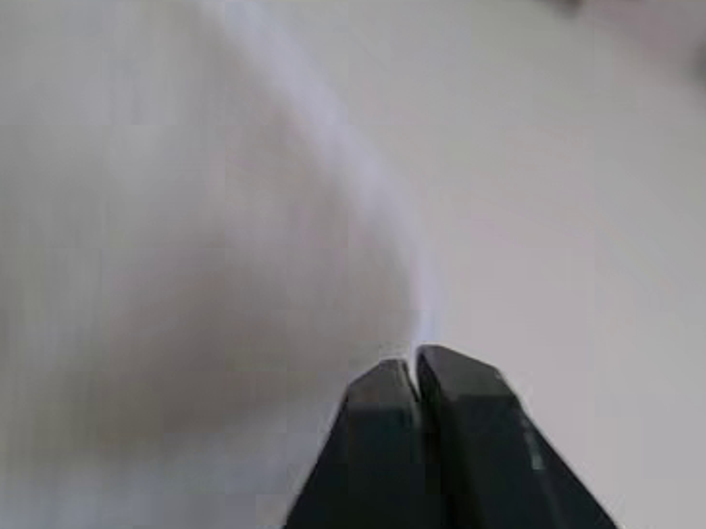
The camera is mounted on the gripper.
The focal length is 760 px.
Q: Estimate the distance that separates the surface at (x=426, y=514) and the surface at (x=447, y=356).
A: 3.1cm.
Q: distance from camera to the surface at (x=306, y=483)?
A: 7.1cm.
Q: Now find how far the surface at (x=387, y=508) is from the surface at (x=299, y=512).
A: 0.9cm.
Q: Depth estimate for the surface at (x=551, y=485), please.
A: 6.6cm.
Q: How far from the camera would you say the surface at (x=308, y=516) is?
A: 6.6cm.
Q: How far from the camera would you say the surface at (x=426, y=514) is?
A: 6.3cm.
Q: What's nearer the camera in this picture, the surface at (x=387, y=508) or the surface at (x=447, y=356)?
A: The surface at (x=387, y=508).
